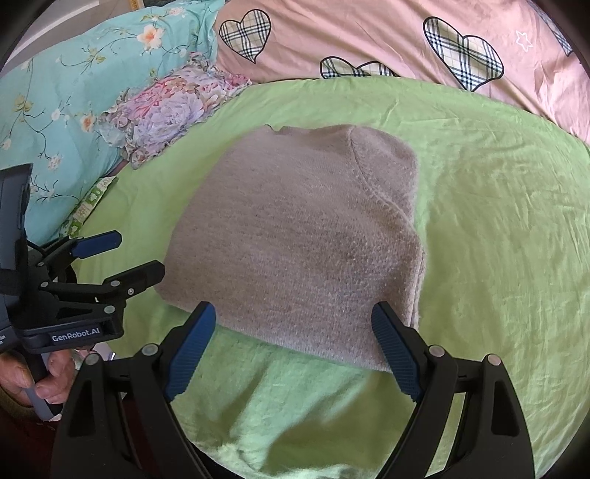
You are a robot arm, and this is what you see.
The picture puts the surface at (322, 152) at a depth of 0.241 m.
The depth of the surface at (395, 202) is 0.187 m.
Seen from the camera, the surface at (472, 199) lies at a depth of 0.212 m.
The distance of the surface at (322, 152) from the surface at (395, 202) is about 0.104 m.
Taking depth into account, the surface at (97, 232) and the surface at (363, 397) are 0.518 m apart.
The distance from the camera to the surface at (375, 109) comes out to 0.363 m.
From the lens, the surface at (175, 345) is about 0.074 m away.
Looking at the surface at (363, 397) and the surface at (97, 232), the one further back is the surface at (97, 232).
